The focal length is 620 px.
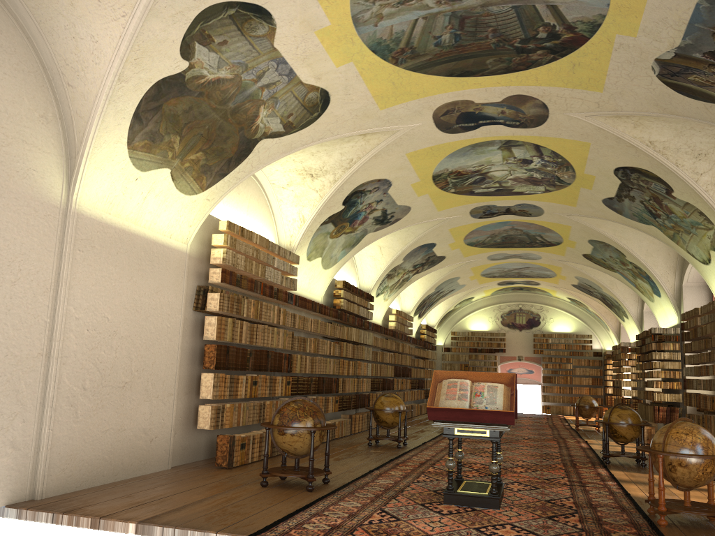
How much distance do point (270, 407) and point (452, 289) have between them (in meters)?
20.8

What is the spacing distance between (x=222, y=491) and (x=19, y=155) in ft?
18.3

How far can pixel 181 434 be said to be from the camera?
11885 mm

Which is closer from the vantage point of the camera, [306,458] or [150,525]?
[150,525]

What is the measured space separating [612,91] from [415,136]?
174 inches

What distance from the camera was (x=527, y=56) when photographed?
10799 millimetres

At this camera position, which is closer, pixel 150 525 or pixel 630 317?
pixel 150 525

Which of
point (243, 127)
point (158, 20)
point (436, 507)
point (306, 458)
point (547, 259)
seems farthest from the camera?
point (547, 259)

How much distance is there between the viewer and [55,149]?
8760 mm

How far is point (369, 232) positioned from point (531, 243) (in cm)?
915

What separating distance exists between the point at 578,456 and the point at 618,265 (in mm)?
10015

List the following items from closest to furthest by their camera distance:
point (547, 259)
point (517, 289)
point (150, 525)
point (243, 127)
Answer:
1. point (150, 525)
2. point (243, 127)
3. point (547, 259)
4. point (517, 289)

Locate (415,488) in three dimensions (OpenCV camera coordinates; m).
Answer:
(0.96, 3.45, 10.28)

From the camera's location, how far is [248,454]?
39.9 ft

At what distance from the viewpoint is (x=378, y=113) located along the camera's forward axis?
12.7m

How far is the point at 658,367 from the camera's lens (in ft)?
67.0

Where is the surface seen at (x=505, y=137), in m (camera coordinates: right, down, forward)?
(3.48, -3.35, 14.52)

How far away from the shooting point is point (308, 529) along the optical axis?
7286 mm

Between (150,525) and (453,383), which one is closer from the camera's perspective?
(150,525)

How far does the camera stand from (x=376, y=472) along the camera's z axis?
1175 centimetres

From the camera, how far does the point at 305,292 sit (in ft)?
59.1

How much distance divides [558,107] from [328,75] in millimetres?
4858

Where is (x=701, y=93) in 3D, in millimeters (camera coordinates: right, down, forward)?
(5578, -3038, 10043)
